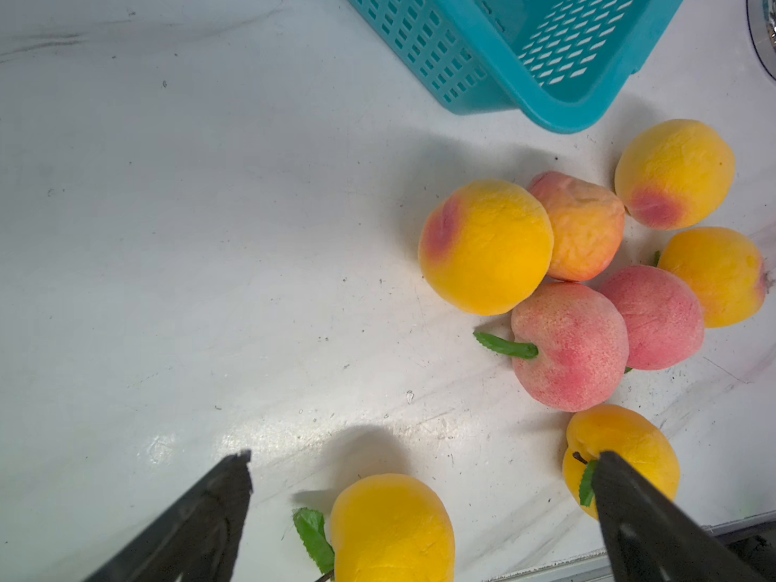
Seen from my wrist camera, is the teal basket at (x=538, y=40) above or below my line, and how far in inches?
up by 4.2in
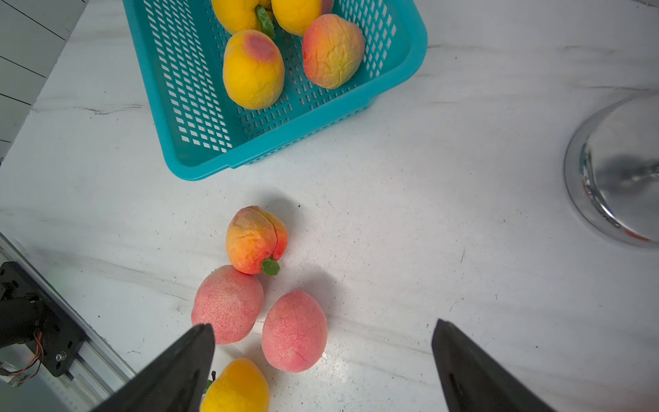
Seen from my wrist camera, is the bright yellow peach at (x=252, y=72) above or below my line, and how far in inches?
up by 3.8in
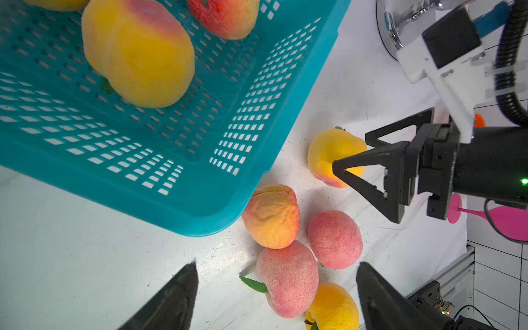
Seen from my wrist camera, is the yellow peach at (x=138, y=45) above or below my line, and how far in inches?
up by 3.9in
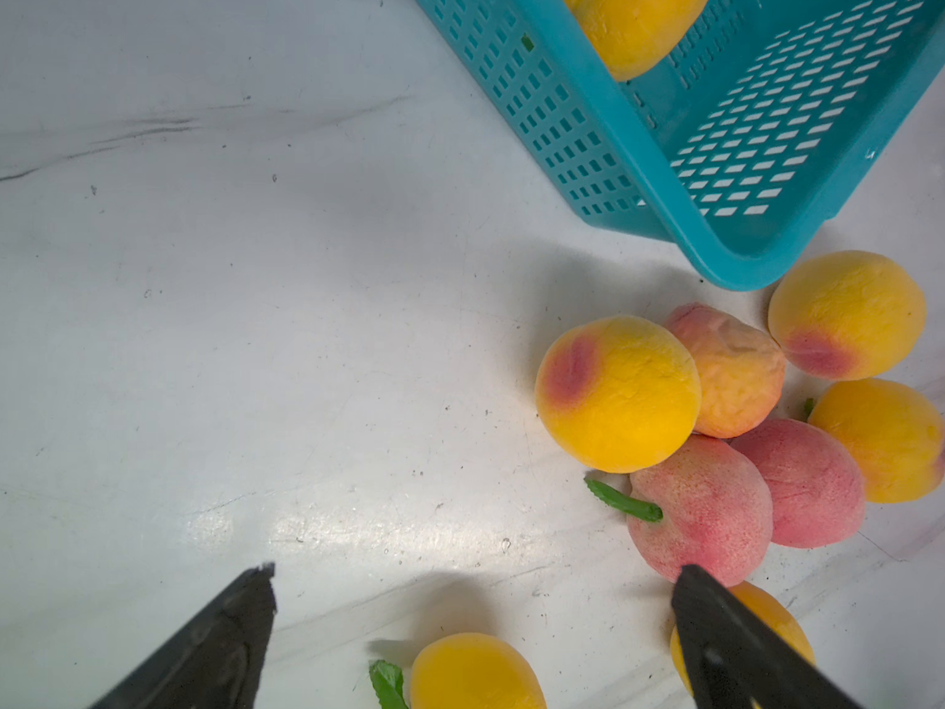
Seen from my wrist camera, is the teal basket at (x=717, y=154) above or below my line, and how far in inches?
up by 2.9in
